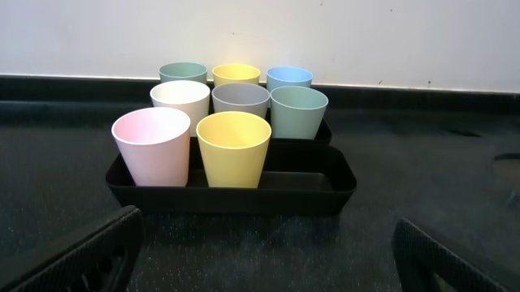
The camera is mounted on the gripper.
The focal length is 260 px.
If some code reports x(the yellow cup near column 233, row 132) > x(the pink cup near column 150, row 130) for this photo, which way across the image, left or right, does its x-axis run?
right
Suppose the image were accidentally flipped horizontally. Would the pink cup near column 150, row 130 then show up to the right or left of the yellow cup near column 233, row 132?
right
